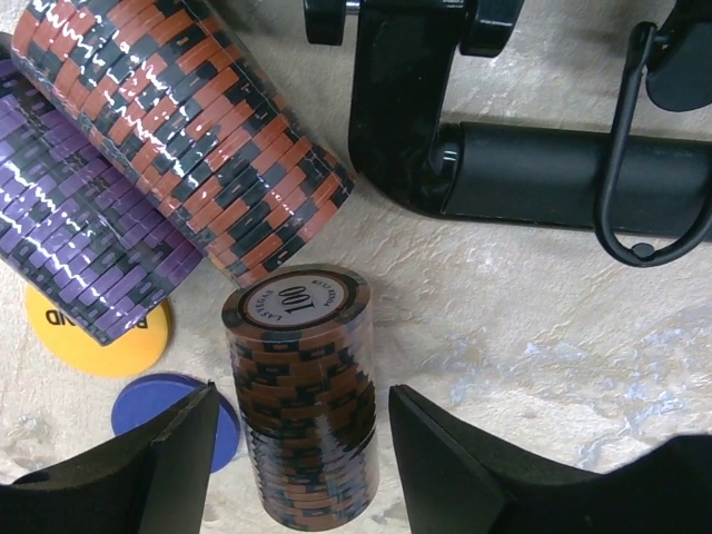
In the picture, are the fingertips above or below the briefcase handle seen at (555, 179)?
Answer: Below
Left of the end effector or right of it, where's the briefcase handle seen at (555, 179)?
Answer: Right
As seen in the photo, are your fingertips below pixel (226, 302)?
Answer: Yes
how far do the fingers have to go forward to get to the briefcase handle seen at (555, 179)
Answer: 0.8 centimetres
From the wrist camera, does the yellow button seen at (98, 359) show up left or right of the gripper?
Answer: Left
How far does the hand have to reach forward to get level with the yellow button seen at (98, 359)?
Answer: 1.9 centimetres
